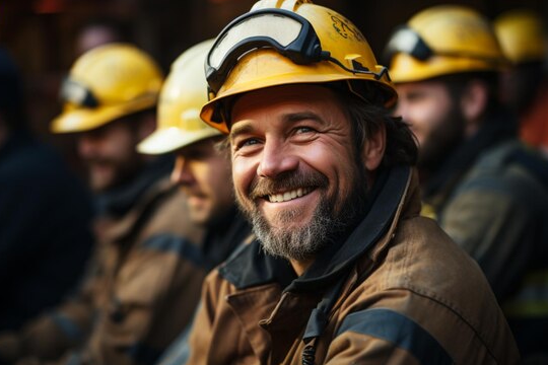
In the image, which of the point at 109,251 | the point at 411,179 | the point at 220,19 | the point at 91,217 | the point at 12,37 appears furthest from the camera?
the point at 12,37

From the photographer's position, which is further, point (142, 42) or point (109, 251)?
point (142, 42)

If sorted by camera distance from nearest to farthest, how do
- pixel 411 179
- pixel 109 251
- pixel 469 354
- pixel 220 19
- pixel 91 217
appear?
pixel 469 354
pixel 411 179
pixel 109 251
pixel 91 217
pixel 220 19

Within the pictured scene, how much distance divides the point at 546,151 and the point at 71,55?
537cm

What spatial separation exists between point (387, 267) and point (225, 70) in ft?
2.60

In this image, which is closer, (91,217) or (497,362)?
(497,362)

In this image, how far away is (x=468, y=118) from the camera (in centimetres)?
428

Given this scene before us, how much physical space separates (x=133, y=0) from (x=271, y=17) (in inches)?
221

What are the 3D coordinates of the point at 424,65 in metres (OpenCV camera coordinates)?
(0.82, -0.64, 4.20)

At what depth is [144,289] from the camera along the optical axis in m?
3.67

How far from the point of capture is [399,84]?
4.23m

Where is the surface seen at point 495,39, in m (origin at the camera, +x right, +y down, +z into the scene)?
(1.26, -0.81, 4.36)

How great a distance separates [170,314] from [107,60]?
193 cm

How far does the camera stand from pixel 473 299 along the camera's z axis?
2.08 meters

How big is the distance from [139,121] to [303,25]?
267cm

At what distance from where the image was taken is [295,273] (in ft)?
8.39

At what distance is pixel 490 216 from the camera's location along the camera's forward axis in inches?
134

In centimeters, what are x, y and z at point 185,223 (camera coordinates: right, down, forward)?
(-44, 20, 381)

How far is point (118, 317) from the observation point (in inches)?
148

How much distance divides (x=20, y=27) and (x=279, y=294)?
6.62m

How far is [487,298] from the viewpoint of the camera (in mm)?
2131

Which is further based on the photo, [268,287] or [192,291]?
[192,291]

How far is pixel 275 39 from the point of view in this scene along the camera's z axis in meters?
2.29
